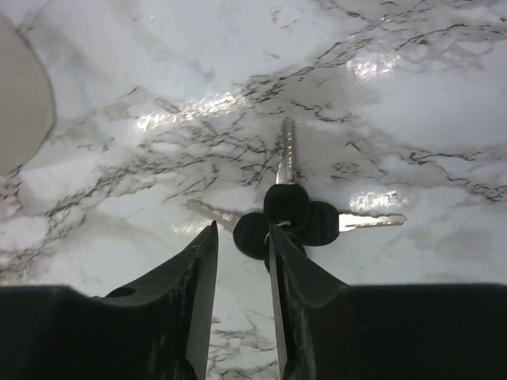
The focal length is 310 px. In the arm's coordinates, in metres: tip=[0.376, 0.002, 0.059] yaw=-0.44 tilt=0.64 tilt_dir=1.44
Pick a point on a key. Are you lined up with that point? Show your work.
Key: at (286, 199)
Spot straight below the gripper: (259, 208)
Offset right in the image ≈ 0.017 m
Offset up in the image ≈ 0.008 m
Image right, in the arm's axes = (cos(yaw), sin(yaw)) = (cos(-0.44), sin(-0.44)) = (0.905, -0.426)
Image up, in the arm's axes = (-sin(yaw), cos(yaw)) = (0.426, 0.905)
Move = offset right * image right + offset up * image up = 0.017 * (0.905, -0.426) + 0.008 * (0.426, 0.905) = (0.019, 0.000) m
New position = tip + move = (0.376, 0.002) + (0.019, 0.000) = (0.395, 0.002) m
Length of the move = sqrt(0.019^2 + 0.000^2) = 0.019 m
Lined up (within 0.02 m)? 0.019 < 0.02, so yes
